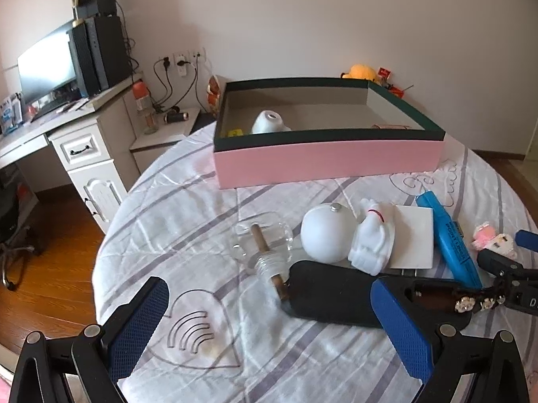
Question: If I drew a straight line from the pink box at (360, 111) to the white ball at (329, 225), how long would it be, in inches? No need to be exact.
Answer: roughly 13 inches

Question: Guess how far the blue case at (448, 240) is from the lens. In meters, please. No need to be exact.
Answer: roughly 0.16 meters

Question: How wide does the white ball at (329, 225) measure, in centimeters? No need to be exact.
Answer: roughly 4 centimeters

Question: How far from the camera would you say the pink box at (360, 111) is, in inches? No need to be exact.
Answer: roughly 16 inches

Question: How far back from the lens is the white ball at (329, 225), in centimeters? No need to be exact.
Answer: roughly 16 centimeters

